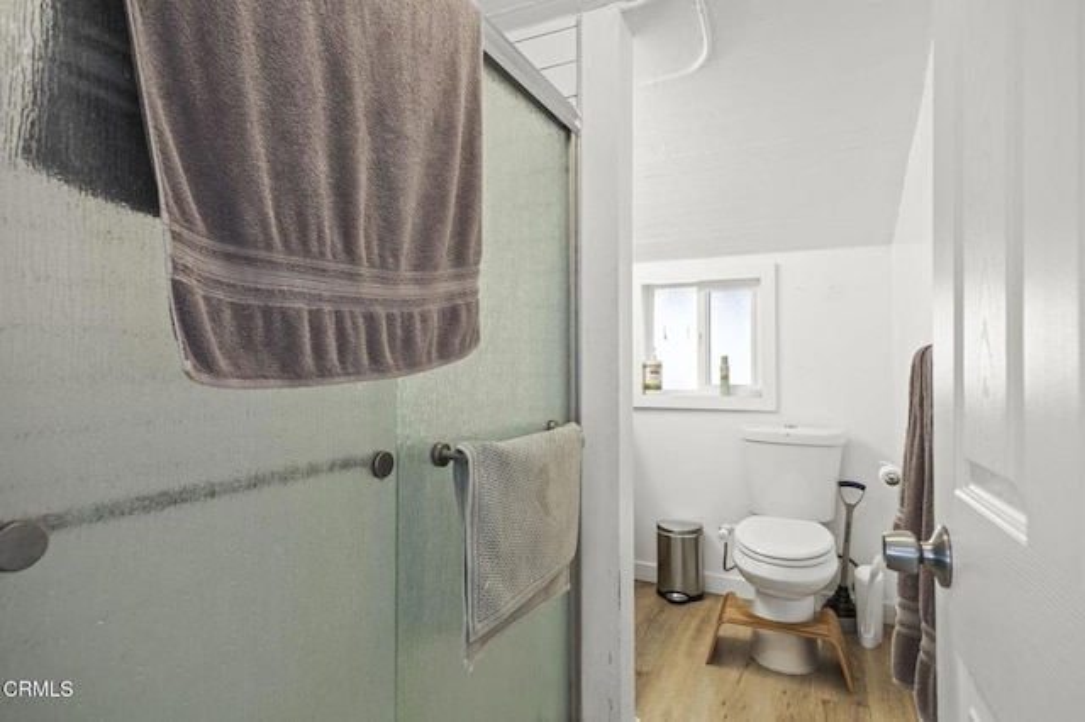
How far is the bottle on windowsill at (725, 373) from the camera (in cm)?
291.4
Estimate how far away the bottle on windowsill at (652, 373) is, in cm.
302.9
